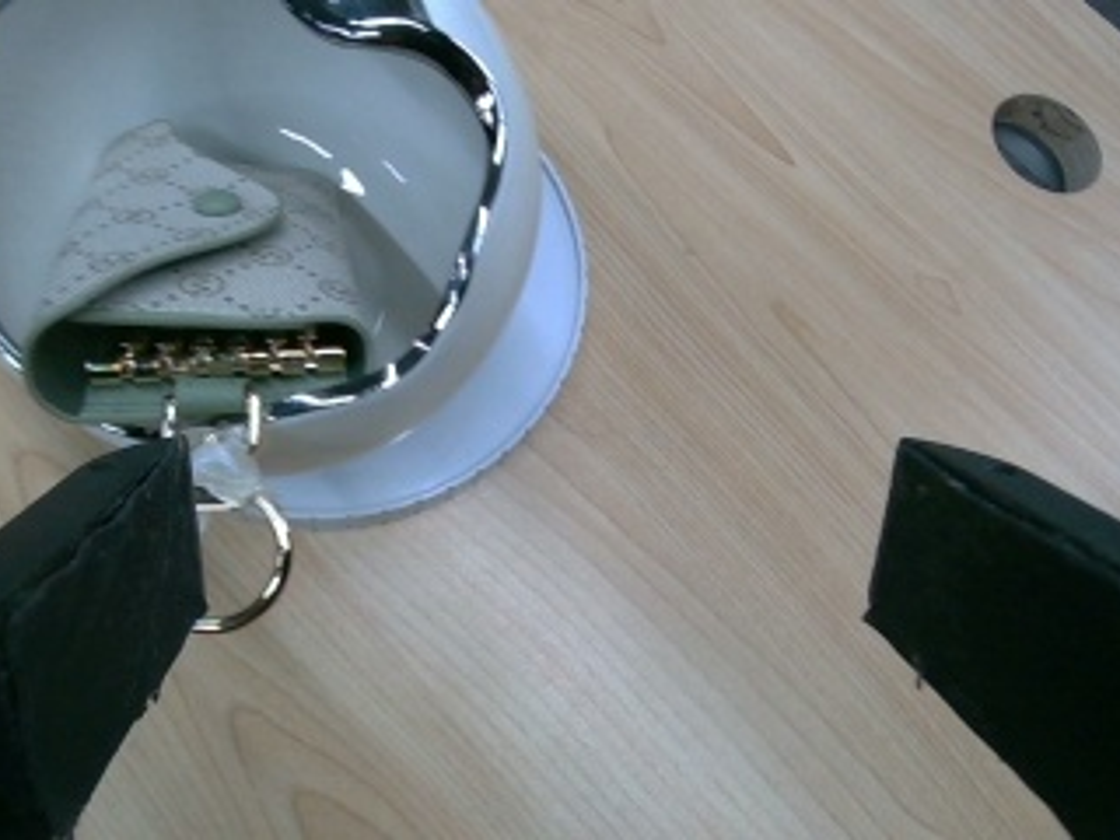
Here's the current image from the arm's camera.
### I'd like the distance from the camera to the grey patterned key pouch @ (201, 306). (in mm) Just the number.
143

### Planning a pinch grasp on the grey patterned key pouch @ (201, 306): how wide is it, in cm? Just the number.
6.1

